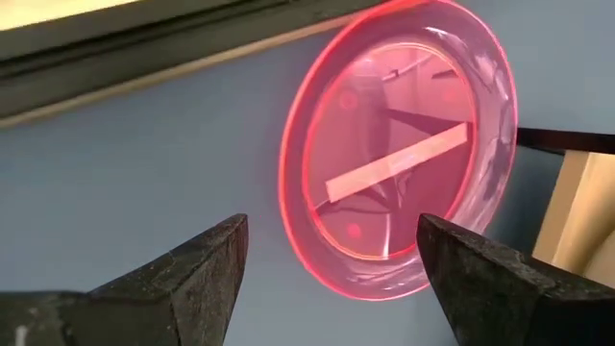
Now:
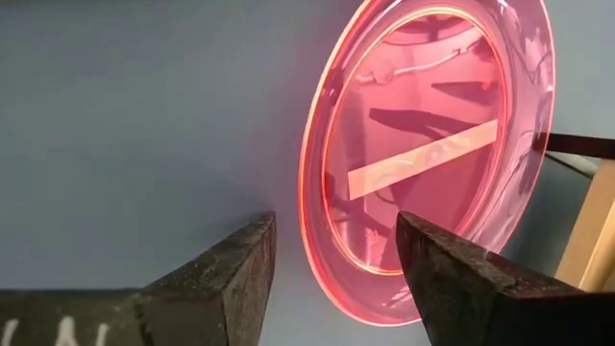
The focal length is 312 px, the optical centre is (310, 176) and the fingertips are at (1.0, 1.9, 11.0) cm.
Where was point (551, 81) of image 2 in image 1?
[509, 90]
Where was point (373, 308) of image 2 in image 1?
[360, 287]
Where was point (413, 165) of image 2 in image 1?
[391, 168]
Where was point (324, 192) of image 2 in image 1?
[306, 196]
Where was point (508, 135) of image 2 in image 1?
[478, 137]
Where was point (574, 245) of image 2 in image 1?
[549, 220]
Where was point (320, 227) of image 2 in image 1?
[304, 225]
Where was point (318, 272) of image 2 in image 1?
[306, 261]
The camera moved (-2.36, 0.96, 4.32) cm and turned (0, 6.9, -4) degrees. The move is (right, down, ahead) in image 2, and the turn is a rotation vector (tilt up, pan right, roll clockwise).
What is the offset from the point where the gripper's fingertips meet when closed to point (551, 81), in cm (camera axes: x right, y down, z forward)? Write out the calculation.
Same point in image 1: (509, 90)
Lens distortion: small
With the camera's turn undone = (509, 90) rotated by (0, -6.9, 4) degrees = (465, 108)
Parallax in x = 465 - 551 = -86 px
Pixels from centre = 465 - 310 = 155 px
Depth = (focal length * move right - pixels from centre * move ahead) / parallax = (312 * (-2.36) - 155 * 4.32) / (-86) = (-736.32 - 669.6) / (-86) = -1405.92 / (-86) = 16.3 cm
Right of the camera ≈ 12.7 cm
Down from the camera ≈ -5.1 cm
Offset = (right, down, depth) - fingertips = (12.7, -5.1, 16.3) - (1.0, 1.9, 11.0) = (11.7, -7.0, 5.3) cm
Between the fingers? no
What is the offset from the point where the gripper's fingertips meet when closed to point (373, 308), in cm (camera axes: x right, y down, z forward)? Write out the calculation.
Same point in image 1: (360, 287)
Lens distortion: small
With the camera's turn undone = (360, 287) rotated by (0, -6.9, 4) degrees = (314, 288)
Parallax in x = 314 - 373 = -59 px
Pixels from centre = 314 - 310 = 4 px
Depth = (focal length * move right - pixels from centre * move ahead) / parallax = (312 * (-2.36) - 4 * 4.32) / (-59) = (-736.32 - 17.28) / (-59) = -753.6 / (-59) = 12.8 cm
Right of the camera = (x - centre x) * depth / focal length = (373 - 310) * 12.8 / 312 = 2.6 cm
Down from the camera = (y - centre y) * depth / focal length = (308 - 176) * 12.8 / 312 = 5.4 cm
Offset = (right, down, depth) - fingertips = (2.6, 5.4, 12.8) - (1.0, 1.9, 11.0) = (1.6, 3.5, 1.8) cm
Between the fingers? no
